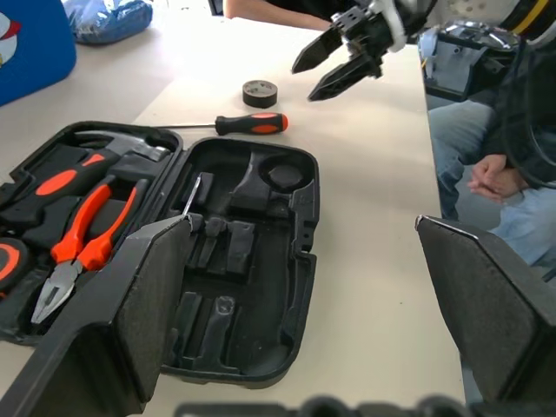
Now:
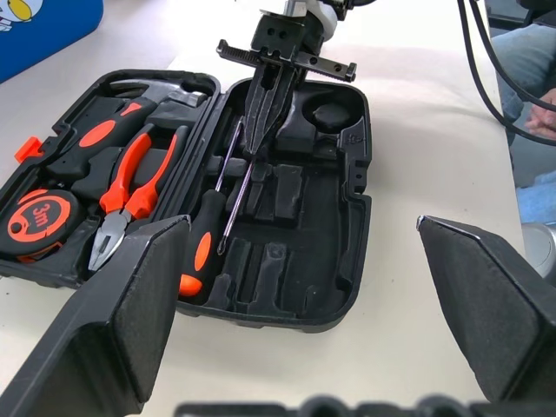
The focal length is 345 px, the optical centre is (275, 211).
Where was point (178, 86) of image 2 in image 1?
[142, 140]
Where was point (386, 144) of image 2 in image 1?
[334, 205]
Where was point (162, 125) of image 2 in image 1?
[123, 177]
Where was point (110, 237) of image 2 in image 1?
[58, 289]
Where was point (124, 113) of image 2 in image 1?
[86, 163]
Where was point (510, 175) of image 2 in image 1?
hidden
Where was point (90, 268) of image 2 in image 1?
[33, 320]
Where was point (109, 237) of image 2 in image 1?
[56, 289]
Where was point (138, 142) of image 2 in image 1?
[97, 193]
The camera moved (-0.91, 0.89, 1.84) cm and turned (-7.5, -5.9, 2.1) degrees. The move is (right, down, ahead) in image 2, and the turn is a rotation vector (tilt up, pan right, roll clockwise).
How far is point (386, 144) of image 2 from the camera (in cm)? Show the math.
In image 1: (334, 205)
Lens distortion: small
Corrected for the turn = (334, 205) rotated by (7.5, 5.9, -2.1) degrees = (371, 156)
Disparity in x = 371 - 386 = -15 px
Pixels from centre = 371 - 275 = 96 px
Depth = (focal length * move right - pixels from centre * move ahead) / disparity = (345 * (-0.91) - 96 * 1.84) / (-15) = (-313.95 - 176.64) / (-15) = -490.59 / (-15) = 32.7 cm
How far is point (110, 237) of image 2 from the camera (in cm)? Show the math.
In image 1: (58, 289)
Lens distortion: small
Corrected for the turn = (58, 289) rotated by (7.5, 5.9, -2.1) degrees = (111, 246)
Disparity in y = 246 - 237 = 9 px, too small to triangulate
Depth ≈ 25.0 cm
